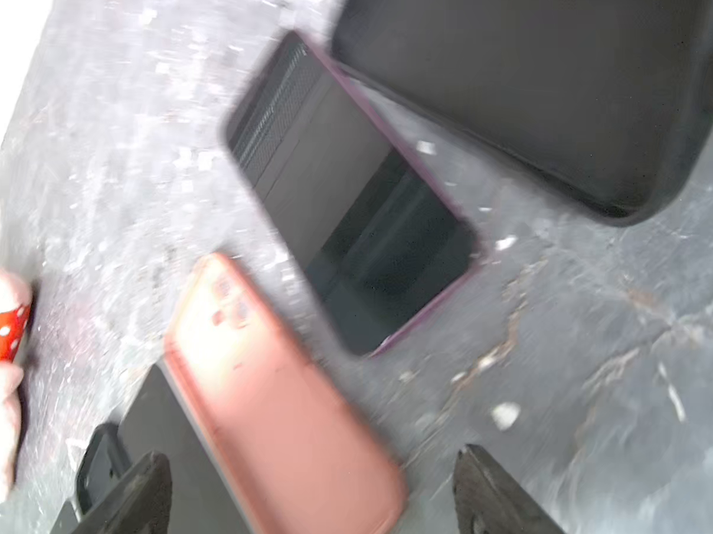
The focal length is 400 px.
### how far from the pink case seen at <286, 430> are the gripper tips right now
approx 9.9cm

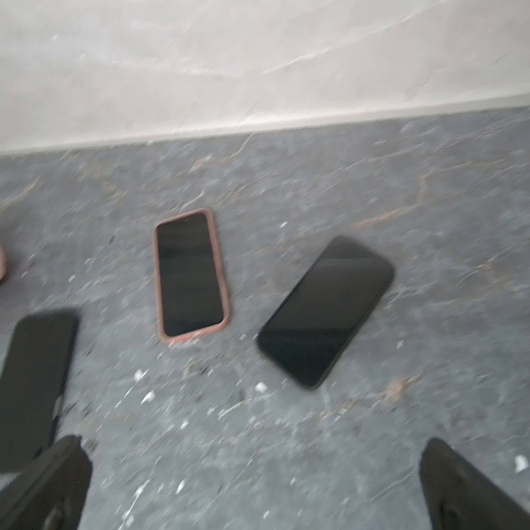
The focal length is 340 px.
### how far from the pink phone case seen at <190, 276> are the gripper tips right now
approx 30.1cm

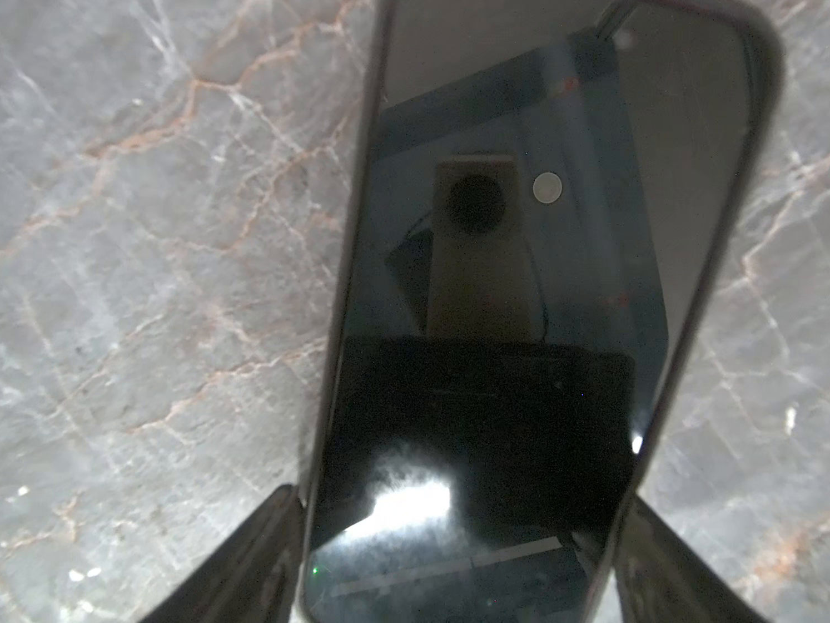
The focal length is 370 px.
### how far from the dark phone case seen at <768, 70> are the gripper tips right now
approx 11.3cm

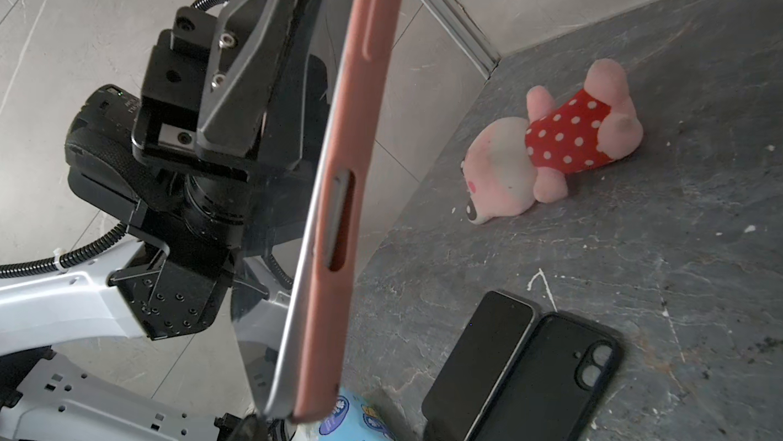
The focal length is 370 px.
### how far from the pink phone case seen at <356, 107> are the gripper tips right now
approx 7.5cm

